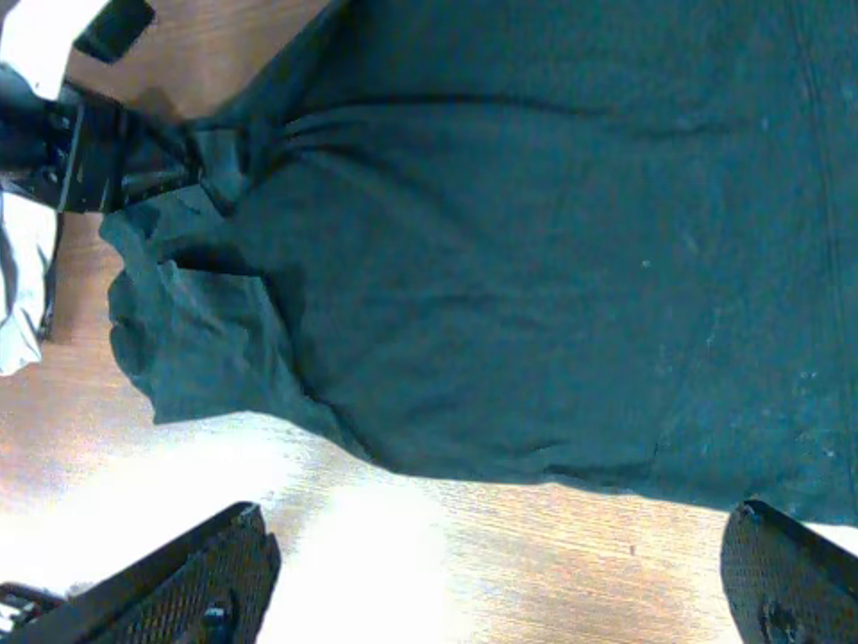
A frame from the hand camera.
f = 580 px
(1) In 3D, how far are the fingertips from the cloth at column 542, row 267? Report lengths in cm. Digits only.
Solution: 25.4
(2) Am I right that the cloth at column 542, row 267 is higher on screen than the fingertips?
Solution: yes
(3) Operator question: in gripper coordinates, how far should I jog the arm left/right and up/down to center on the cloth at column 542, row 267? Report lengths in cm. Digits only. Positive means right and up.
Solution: (2.6, -4.2)
